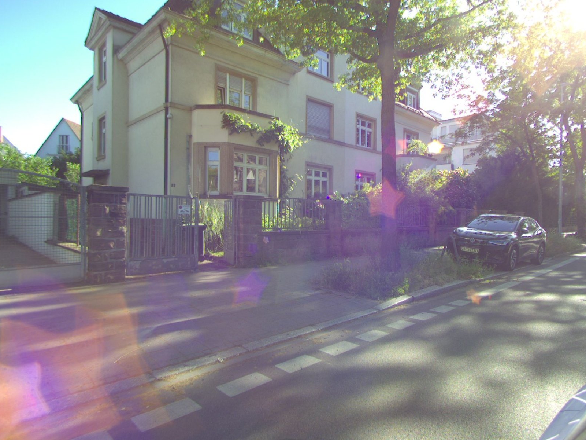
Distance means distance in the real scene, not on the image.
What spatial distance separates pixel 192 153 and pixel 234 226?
214 inches

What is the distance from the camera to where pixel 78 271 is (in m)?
6.86

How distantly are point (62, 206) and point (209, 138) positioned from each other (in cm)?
537

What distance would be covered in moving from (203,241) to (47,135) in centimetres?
5490

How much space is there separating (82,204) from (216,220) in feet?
17.5

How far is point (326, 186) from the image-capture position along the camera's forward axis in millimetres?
19505

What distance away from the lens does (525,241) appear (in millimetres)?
10969

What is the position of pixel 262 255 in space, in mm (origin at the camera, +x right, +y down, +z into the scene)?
(-797, 886, 9614)

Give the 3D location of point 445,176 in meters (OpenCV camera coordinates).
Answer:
(10.18, -2.78, 24.25)

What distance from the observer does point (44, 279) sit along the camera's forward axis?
21.3 ft

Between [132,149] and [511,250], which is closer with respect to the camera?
[511,250]

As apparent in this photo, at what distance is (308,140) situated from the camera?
17938 millimetres

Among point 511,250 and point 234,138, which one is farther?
point 234,138

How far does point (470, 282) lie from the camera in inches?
336

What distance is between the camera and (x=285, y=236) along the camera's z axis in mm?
10149

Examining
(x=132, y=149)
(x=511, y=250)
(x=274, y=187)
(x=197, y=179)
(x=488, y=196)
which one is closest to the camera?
(x=511, y=250)

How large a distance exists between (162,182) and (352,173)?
1077cm

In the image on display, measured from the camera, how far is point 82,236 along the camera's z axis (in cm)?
685

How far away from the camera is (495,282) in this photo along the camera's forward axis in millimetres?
8630

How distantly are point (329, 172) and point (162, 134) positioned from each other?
29.3ft

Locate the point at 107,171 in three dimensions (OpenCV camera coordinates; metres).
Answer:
(-8.13, -2.03, 15.86)

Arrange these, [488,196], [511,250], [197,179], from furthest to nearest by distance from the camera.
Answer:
[488,196] > [197,179] > [511,250]

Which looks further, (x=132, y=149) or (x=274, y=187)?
(x=132, y=149)
